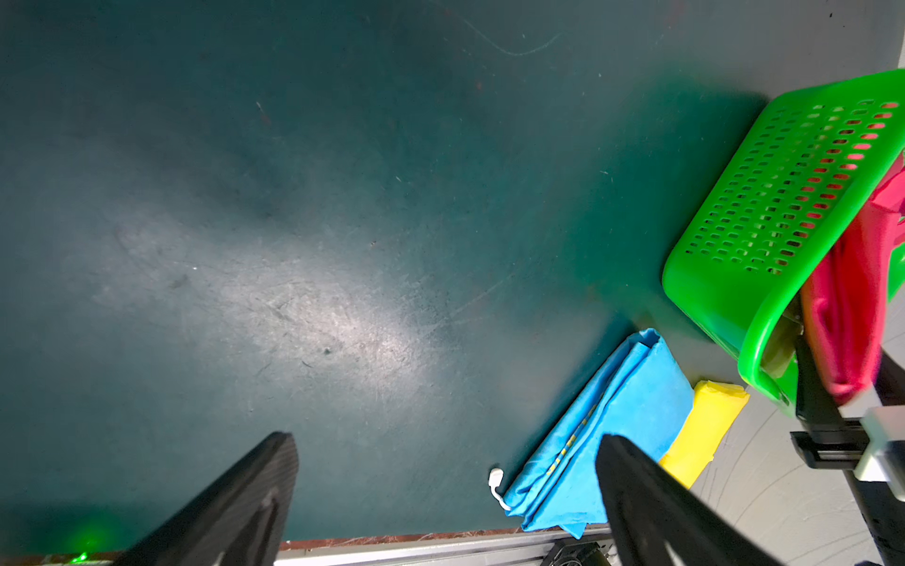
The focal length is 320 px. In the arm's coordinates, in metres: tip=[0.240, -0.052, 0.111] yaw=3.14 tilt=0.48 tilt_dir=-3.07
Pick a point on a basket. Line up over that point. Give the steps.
Basket: at (815, 156)
Going straight down, the gripper lands at: (364, 299)
Error right in the image ≈ 0.320 m
Error up in the image ≈ 0.063 m
Image right, in the arm's axes = (cos(yaw), sin(yaw)) = (cos(3.14), sin(3.14)) = (-1.000, 0.002)
Image up, in the arm's axes = (-sin(yaw), cos(yaw)) = (-0.002, -1.000)
Move = error right × image right + error up × image up = 0.320 × (-1.000, 0.002) + 0.063 × (-0.002, -1.000) = (-0.320, -0.062) m
New position = tip + move = (0.240, -0.052) + (-0.320, -0.062) = (-0.080, -0.114) m
Distance to move = √((-0.320)² + (-0.062)²) = 0.326 m
Already lined up (within 0.02 m)? 0.326 ≥ 0.02, so no
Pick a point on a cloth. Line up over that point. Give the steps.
Cloth: at (636, 399)
Going straight down, the gripper lands at: (364, 299)
Error right in the image ≈ 0.262 m
Error up in the image ≈ -0.166 m
Image right, in the arm's axes = (cos(yaw), sin(yaw)) = (cos(3.14), sin(3.14)) = (-1.000, 0.002)
Image up, in the arm's axes = (-sin(yaw), cos(yaw)) = (-0.002, -1.000)
Move = error right × image right + error up × image up = 0.262 × (-1.000, 0.002) + (-0.166) × (-0.002, -1.000) = (-0.262, 0.167) m
New position = tip + move = (0.240, -0.052) + (-0.262, 0.167) = (-0.022, 0.115) m
Distance to move = √((-0.262)² + 0.167²) = 0.311 m
Already lined up (within 0.02 m)? 0.311 ≥ 0.02, so no
